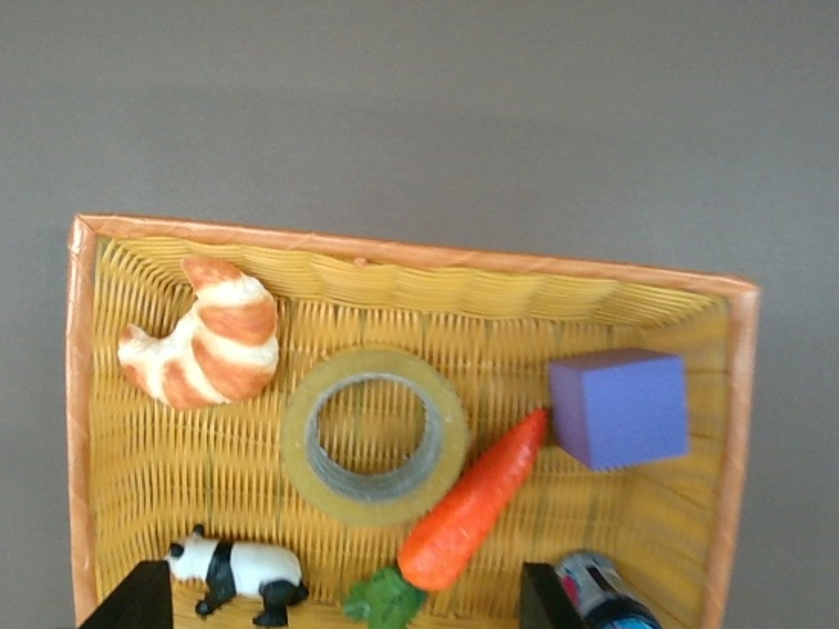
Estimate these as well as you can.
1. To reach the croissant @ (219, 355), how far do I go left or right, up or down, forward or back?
0.086 m to the left; 0.056 m up; 0.189 m forward
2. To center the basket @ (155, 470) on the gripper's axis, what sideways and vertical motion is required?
0.144 m to the left; 0.024 m down
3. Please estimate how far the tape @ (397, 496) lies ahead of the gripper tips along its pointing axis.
0.204 m
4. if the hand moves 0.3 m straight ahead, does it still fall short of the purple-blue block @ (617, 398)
No
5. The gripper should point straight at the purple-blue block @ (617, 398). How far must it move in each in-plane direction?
0.147 m to the right; 0.032 m up
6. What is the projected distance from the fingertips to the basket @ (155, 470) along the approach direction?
0.233 m
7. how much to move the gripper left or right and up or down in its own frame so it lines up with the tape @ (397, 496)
0.019 m to the right; 0.032 m down
